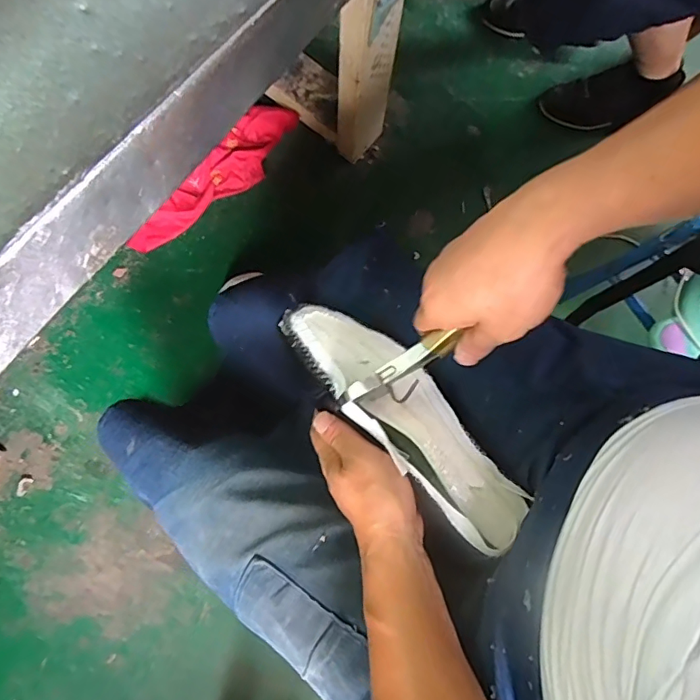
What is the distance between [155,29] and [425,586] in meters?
0.42

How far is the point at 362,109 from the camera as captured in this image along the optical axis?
2.956ft

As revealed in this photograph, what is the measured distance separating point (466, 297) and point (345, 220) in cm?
78.3

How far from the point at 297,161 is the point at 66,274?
77.8cm

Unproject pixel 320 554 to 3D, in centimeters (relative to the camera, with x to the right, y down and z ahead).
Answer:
(-2.5, 17.0, 42.2)

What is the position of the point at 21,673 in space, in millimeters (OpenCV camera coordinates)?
(-566, 556, 873)

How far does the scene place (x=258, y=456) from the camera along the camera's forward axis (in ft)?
1.57

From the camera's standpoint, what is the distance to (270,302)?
55.3cm

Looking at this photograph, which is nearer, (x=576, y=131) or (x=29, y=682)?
(x=29, y=682)

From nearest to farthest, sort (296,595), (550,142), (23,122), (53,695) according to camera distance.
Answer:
(23,122) < (296,595) < (53,695) < (550,142)

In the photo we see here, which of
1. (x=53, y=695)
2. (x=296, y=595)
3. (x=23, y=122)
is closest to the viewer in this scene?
(x=23, y=122)

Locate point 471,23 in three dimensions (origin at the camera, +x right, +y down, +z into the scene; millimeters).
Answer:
(273, -736, 1143)

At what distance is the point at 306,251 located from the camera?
40.59 inches

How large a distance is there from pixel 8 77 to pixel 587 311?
0.73 meters

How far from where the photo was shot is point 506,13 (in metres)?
1.12

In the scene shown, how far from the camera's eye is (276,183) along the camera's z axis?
102.3cm

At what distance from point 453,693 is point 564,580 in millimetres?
99

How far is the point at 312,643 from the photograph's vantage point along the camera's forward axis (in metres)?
0.40

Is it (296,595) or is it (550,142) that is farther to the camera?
(550,142)

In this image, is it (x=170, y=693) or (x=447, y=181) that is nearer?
(x=170, y=693)

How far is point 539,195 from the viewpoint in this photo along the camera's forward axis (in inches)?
10.95

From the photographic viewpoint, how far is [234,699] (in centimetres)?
90.2

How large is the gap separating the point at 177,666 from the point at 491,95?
1.31m
